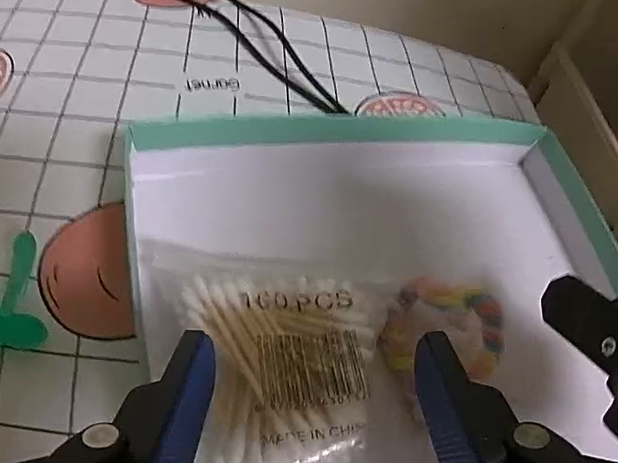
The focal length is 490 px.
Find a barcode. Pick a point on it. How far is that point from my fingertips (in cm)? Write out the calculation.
Where the fingertips would meet: at (310, 345), depth ≈ 13.1 cm
Barcode: at (302, 369), depth ≈ 14.6 cm
Forward = object depth - fingertip depth = 14.6 - 13.1 = 1.5 cm
Right of the fingertips ≈ -0.3 cm
Down from the fingertips ≈ 1.2 cm
Total distance = √(forward² + right² + down²) = √(1.5² + (-0.3)² + 1.2²) = 1.9 cm
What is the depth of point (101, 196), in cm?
19.6
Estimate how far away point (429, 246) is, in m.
0.225
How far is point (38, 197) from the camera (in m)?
0.186
